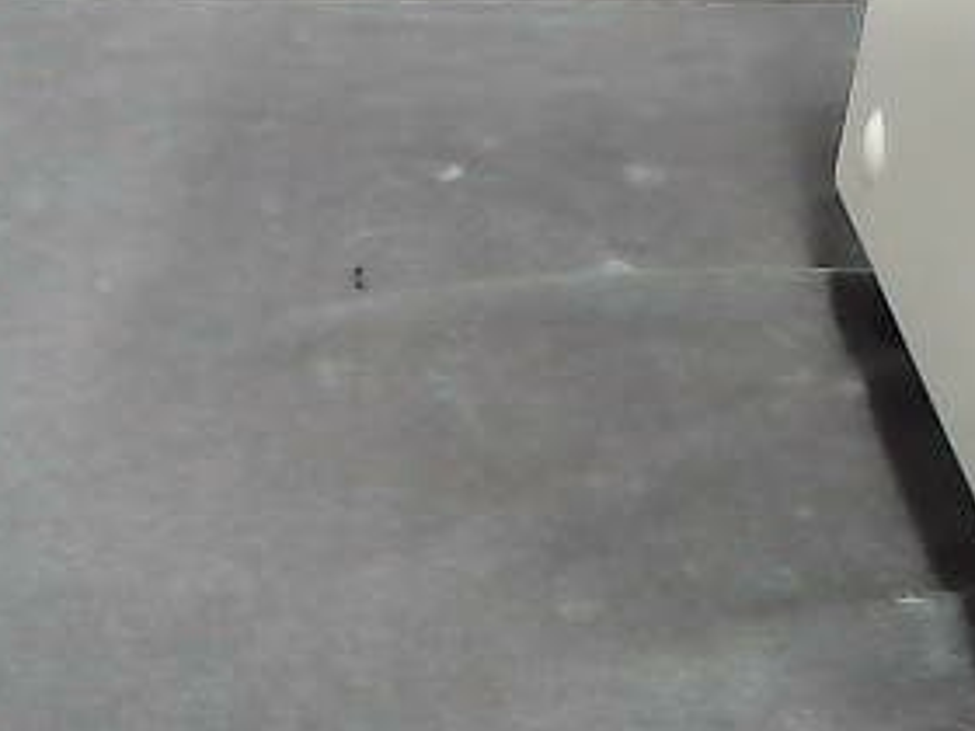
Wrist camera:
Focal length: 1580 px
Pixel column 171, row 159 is 0in above the table.
